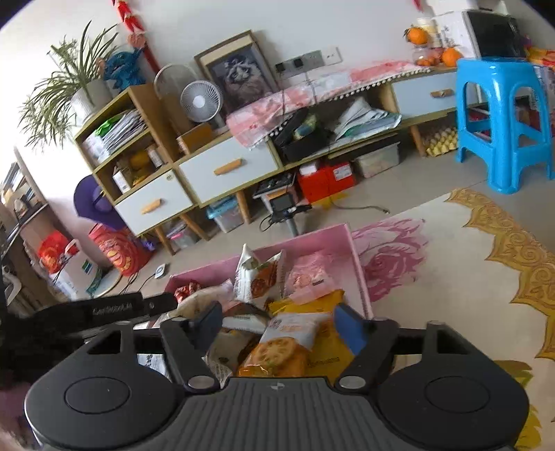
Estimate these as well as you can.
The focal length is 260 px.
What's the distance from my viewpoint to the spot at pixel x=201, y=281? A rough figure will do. 0.34 m
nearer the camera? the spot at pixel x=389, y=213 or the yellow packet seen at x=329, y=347 The yellow packet seen at x=329, y=347
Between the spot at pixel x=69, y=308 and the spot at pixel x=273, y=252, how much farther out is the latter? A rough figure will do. 0.20 m
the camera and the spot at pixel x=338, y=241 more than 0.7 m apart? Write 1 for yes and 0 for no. 0
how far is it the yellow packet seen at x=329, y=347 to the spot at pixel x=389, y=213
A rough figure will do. 0.78 m
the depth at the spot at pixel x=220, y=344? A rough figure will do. 0.19 m
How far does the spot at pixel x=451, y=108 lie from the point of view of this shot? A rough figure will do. 0.82 m
